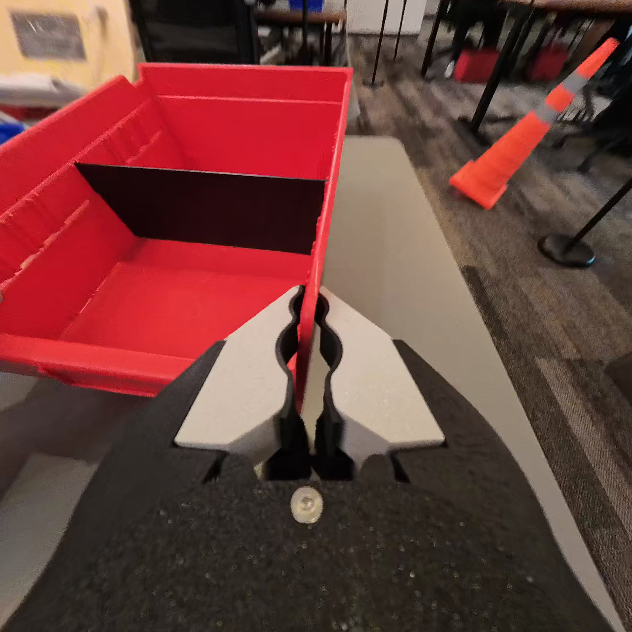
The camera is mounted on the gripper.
distance from camera to the spot at (65, 240)? (Unit: inches)
Answer: Roughly 8.1 inches from the viewpoint.
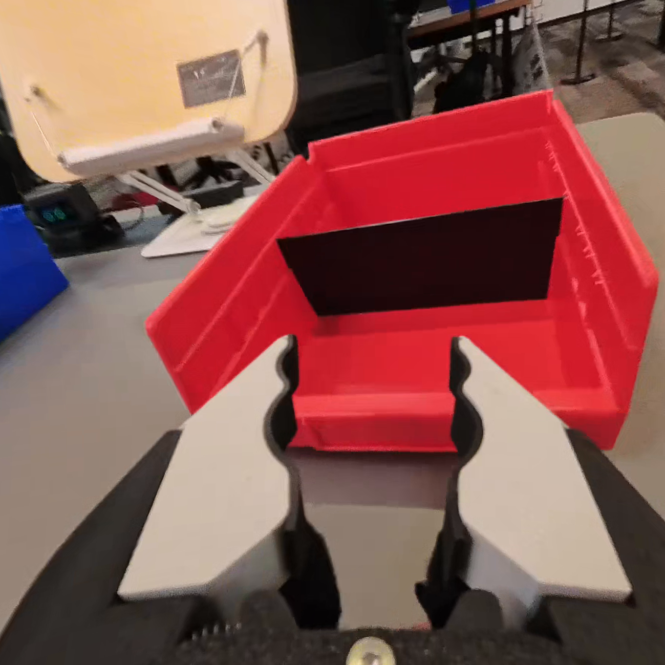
distance from camera to the spot at (468, 379)? (Unit: inches)
Answer: Roughly 4.1 inches from the viewpoint.
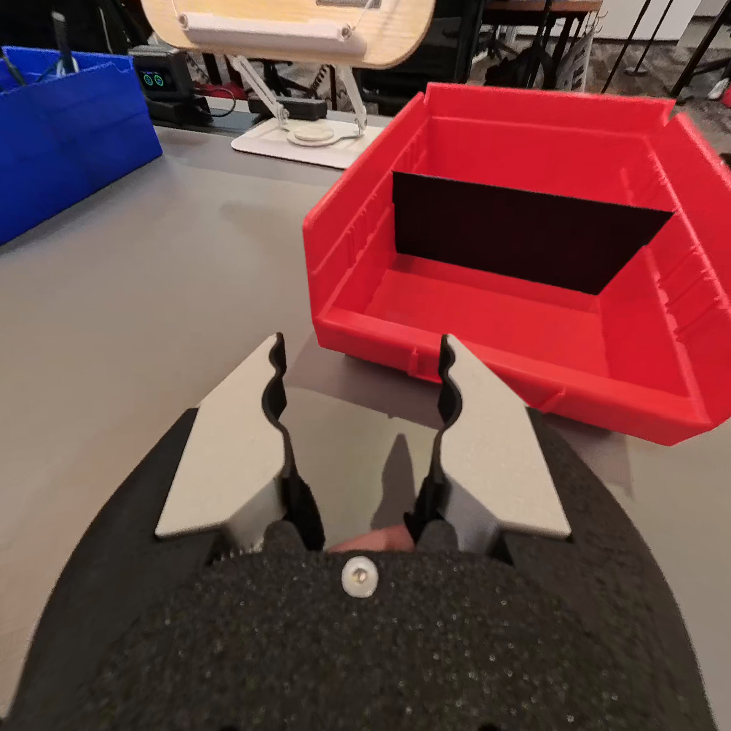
distance from camera to the spot at (427, 67)? (Unit: inches)
Answer: Roughly 54.0 inches from the viewpoint.
